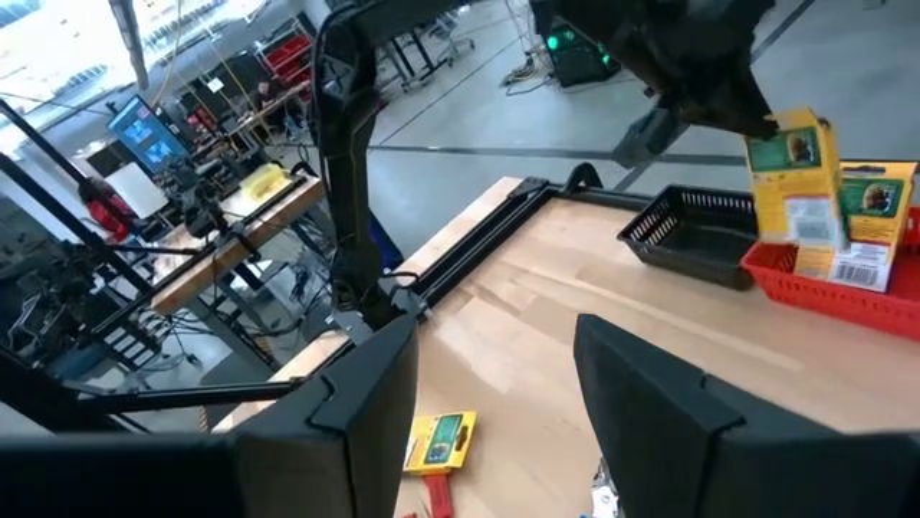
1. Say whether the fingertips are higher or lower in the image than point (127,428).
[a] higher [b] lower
a
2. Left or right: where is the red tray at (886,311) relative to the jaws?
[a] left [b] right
b
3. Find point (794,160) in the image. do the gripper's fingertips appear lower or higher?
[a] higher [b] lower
b
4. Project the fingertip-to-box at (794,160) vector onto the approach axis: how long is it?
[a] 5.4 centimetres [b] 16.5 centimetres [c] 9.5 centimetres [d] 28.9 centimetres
d
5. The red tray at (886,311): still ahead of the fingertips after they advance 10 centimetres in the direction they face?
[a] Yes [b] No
a
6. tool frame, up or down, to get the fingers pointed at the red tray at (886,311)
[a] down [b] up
a
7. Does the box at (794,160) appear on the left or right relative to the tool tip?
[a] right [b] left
a
